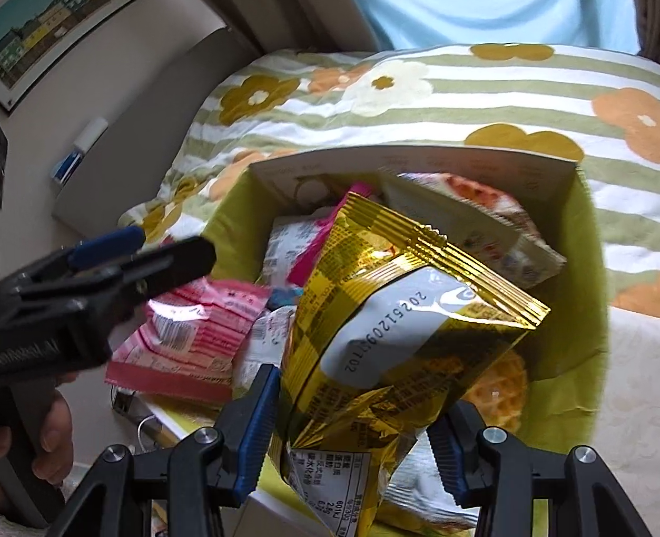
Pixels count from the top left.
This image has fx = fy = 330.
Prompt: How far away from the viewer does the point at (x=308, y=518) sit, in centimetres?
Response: It's 12.5 centimetres away.

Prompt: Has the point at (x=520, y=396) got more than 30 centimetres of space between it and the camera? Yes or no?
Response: no

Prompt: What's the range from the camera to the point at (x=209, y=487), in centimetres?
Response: About 5.9 centimetres.

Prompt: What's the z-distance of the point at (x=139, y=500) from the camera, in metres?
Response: Looks like 0.056 metres.

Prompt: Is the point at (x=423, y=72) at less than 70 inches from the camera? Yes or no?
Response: yes

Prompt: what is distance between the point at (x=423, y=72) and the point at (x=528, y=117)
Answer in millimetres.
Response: Close to 359 millimetres.

